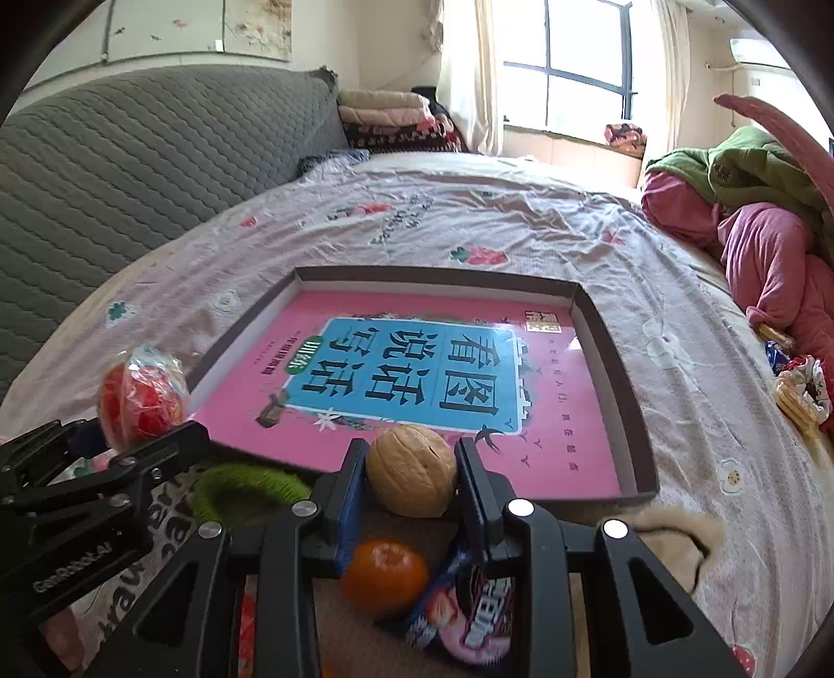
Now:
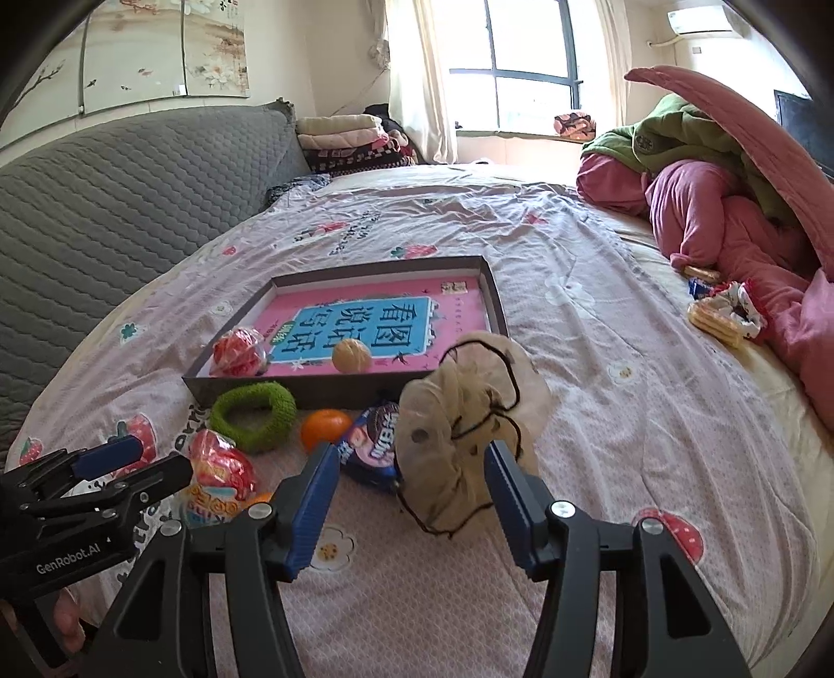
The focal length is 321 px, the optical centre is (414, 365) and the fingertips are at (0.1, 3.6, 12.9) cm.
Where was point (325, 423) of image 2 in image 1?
[386, 572]
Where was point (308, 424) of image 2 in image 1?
[358, 567]
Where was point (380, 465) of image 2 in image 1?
[480, 660]
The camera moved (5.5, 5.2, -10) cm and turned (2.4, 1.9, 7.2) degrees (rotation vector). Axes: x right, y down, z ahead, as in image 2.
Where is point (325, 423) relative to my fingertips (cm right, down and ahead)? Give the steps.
In image 1: (386, 572)
Lens distortion: too large to triangulate
Depth ≈ 20.5 cm
Right of the camera ≈ -5.9 cm
Down from the camera ≈ 3.9 cm
Offset = (right, down, depth) - fingertips = (-5.9, 3.9, 20.5) - (0.1, 3.6, 12.9) = (-6.0, 0.3, 7.6) cm
Between the fingers? no
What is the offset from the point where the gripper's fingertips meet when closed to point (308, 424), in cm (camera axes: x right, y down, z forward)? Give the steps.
In image 1: (358, 567)
Lens distortion: too large to triangulate
Depth ≈ 20.8 cm
Right of the camera ≈ -7.2 cm
Down from the camera ≈ 4.0 cm
Offset = (right, down, depth) - fingertips = (-7.2, 4.0, 20.8) - (0.1, 3.6, 12.9) = (-7.3, 0.4, 7.9) cm
Between the fingers? no
